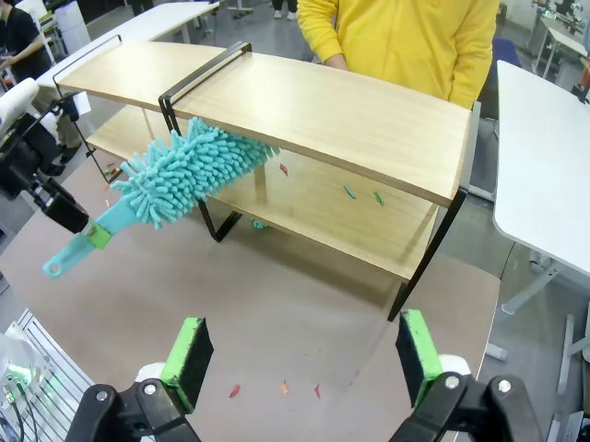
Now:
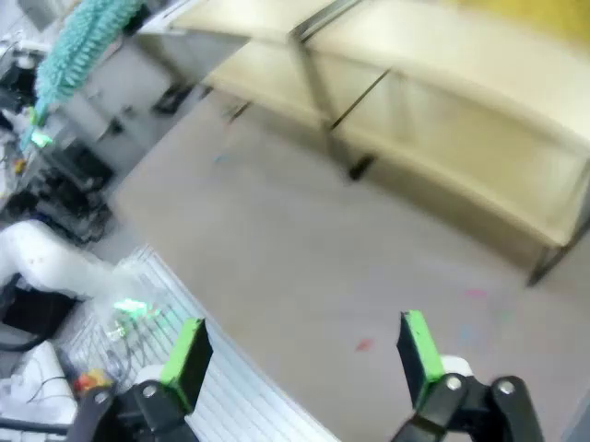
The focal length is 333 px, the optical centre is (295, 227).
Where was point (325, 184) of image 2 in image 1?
[190, 245]
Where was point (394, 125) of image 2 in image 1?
[248, 187]
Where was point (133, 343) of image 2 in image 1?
[23, 411]
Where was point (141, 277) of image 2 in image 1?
[24, 343]
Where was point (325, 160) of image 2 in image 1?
[190, 222]
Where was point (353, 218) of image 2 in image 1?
[217, 275]
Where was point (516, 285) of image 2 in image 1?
[379, 321]
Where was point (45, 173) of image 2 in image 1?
out of view
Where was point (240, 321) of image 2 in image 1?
[120, 380]
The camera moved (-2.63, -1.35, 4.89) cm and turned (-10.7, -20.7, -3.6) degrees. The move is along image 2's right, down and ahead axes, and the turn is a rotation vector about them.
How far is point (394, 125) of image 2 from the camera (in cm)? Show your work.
Same point in image 1: (248, 187)
Lens distortion: too large to triangulate
Depth by eye ~ 50.7 cm
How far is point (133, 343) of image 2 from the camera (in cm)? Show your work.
Same point in image 1: (23, 411)
Lens distortion: too large to triangulate
Depth by eye ~ 80.9 cm
